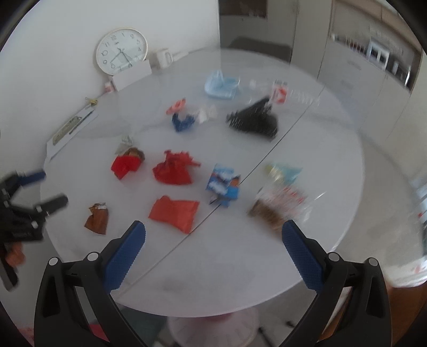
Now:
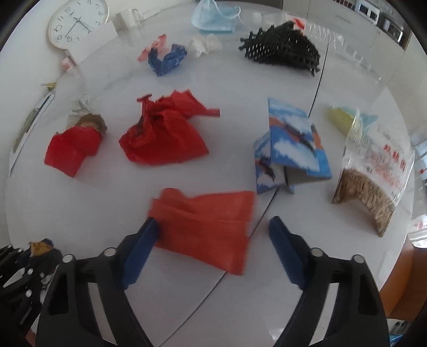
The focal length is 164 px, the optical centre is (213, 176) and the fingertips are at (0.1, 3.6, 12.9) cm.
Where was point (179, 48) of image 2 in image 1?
[190, 118]
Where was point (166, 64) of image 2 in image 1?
[182, 126]
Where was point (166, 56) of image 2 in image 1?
[182, 122]
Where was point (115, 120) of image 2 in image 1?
[148, 153]
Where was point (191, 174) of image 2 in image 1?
[182, 191]
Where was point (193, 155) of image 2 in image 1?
[184, 182]
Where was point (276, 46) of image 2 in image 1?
[247, 121]
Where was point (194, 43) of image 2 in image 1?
[200, 114]
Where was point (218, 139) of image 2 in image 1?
[198, 177]
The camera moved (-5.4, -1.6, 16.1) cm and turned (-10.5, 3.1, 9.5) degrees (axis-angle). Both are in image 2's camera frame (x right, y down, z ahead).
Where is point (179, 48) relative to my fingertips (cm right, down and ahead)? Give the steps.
Match in image 1: (190, 118)
Lens distortion: too large to triangulate
Depth ≈ 17.1 cm
Right of the camera ≈ -4.6 cm
Down from the camera ≈ -17.6 cm
From the fingertips = (right, down, depth) - fingertips = (-4.6, -17.6, 17.1) - (0.1, 3.6, 12.9) = (-4.7, -21.2, 4.2) cm
Would the fingertips close on that exact spot? no
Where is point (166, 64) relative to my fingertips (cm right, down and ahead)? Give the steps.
Match in image 1: (182, 126)
Lens distortion: too large to triangulate
Depth ≈ 18.0 cm
Right of the camera ≈ -6.3 cm
Down from the camera ≈ -15.3 cm
From the fingertips = (right, down, depth) - fingertips = (-6.3, -15.3, 18.0) - (0.1, 3.6, 12.9) = (-6.4, -18.9, 5.1) cm
Would the fingertips close on that exact spot? no
